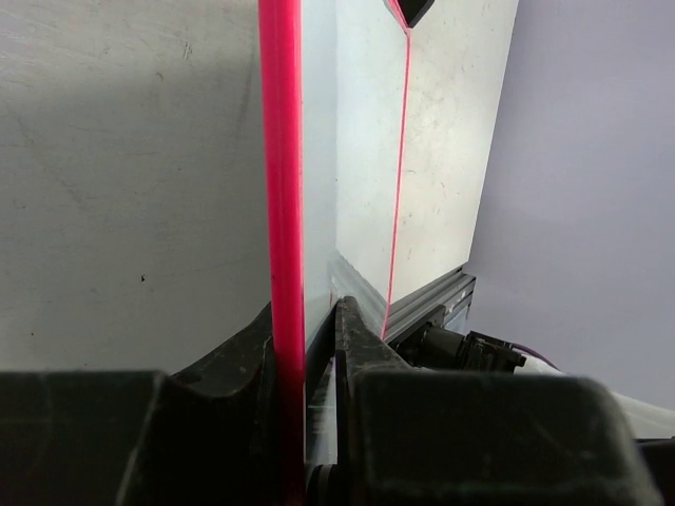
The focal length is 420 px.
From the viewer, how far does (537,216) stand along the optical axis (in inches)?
29.73

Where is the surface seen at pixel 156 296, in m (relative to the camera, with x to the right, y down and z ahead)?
(-0.088, 0.020, 0.211)

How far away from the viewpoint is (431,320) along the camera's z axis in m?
0.64

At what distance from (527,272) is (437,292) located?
238 millimetres

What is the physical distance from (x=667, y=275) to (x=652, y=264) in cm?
2.7

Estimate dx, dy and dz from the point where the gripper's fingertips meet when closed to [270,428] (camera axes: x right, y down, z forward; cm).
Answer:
(-0.6, 1.7, -6.7)

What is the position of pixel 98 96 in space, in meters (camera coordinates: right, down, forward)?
(-0.093, -0.064, 0.164)

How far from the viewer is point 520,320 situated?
0.80m

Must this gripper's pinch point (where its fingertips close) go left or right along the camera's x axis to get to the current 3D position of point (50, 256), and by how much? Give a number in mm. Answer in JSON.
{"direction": "left", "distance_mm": 106}

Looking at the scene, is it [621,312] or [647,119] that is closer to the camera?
[647,119]

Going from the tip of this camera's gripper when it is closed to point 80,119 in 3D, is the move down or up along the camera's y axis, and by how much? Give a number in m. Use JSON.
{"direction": "up", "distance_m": 0.071}

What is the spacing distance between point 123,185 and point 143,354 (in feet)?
0.29

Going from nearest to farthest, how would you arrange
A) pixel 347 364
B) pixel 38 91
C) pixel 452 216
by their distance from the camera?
pixel 347 364 < pixel 38 91 < pixel 452 216

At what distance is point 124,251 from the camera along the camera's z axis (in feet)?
0.62

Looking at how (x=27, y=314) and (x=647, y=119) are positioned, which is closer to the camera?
(x=27, y=314)

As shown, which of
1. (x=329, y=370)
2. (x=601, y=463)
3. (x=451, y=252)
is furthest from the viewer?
(x=451, y=252)

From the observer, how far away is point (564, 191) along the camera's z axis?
0.72 m

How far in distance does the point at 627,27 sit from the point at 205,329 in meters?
0.79

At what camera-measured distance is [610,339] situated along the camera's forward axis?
0.73m

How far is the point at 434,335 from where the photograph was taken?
0.59 meters

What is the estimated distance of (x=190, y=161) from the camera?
209 mm

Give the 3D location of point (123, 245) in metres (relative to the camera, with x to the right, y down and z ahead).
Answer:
(-0.095, -0.005, 0.189)

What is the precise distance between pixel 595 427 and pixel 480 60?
0.63 meters

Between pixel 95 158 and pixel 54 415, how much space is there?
0.542 feet

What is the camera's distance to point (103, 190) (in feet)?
0.58

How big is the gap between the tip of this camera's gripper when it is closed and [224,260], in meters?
0.11
